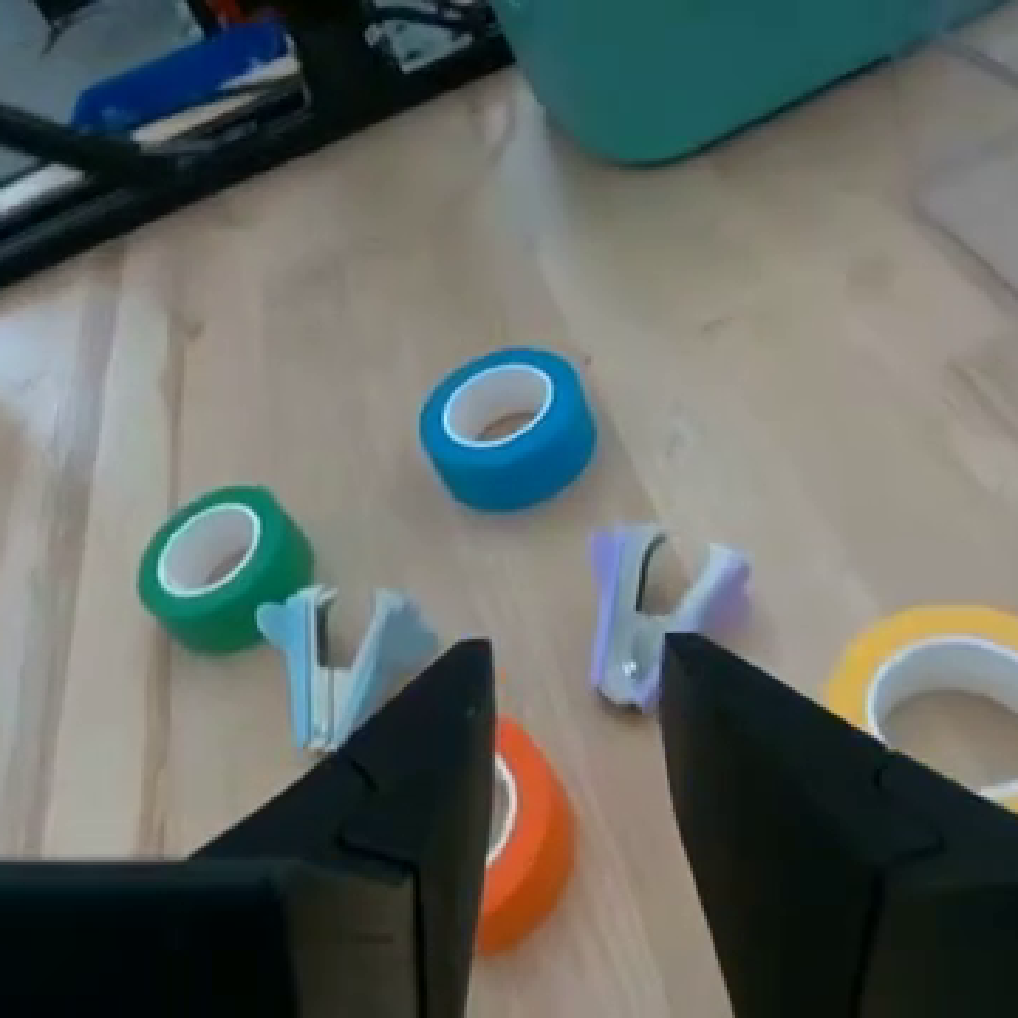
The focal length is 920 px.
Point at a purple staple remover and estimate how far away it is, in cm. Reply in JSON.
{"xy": [714, 606], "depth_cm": 26.5}
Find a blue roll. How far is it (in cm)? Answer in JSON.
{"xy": [513, 465], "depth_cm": 32.2}
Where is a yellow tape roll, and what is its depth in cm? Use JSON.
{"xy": [965, 648], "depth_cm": 22.9}
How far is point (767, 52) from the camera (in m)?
0.409
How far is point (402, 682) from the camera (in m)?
0.302
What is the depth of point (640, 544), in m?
0.284
